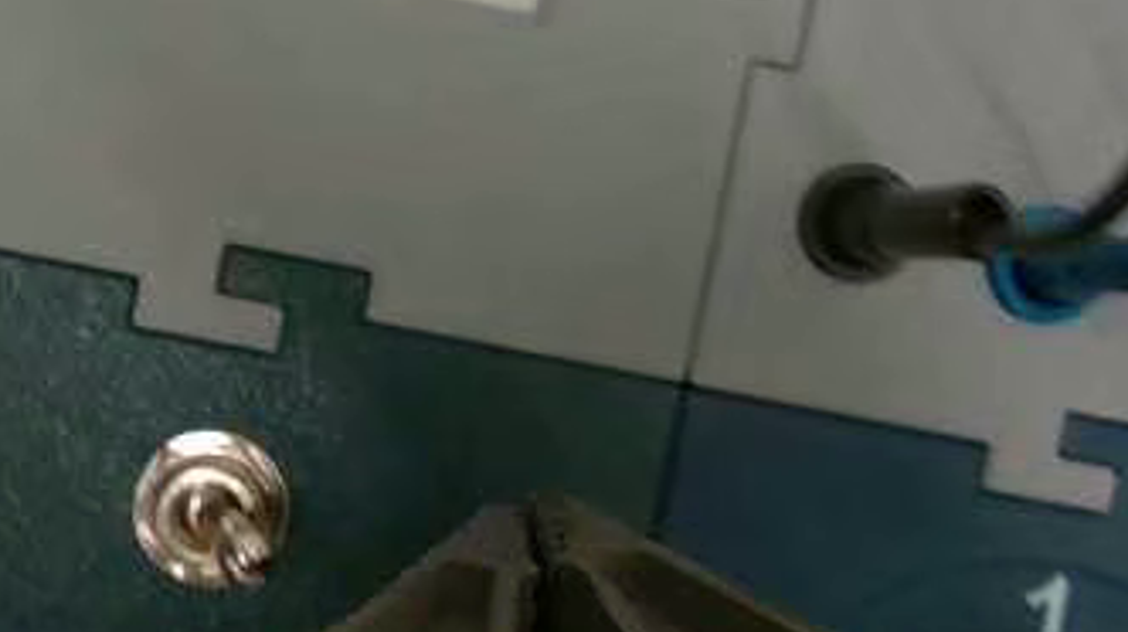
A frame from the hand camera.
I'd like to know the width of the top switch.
about 17 millimetres
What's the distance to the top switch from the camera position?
about 160 millimetres
